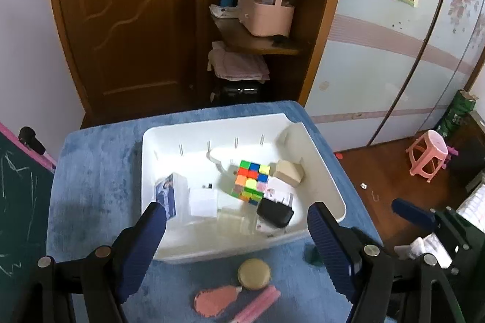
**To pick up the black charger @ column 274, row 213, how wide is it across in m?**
Close to 0.041 m.

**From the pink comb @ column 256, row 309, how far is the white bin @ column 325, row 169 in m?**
0.259 m or so.

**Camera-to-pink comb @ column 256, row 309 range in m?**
About 0.266 m from the camera.

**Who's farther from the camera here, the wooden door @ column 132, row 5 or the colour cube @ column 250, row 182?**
It's the wooden door.

